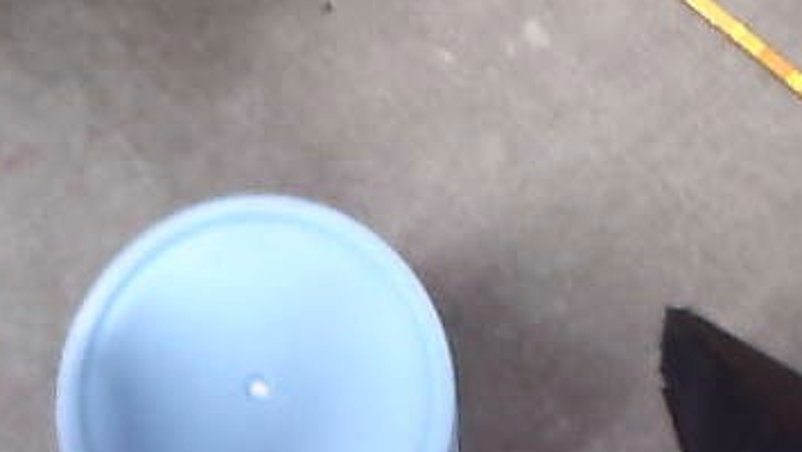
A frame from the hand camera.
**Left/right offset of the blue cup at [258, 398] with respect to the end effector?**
1 centimeter left

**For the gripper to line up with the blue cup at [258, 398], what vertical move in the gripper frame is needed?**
4 centimeters down

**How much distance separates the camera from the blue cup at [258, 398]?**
18 centimeters

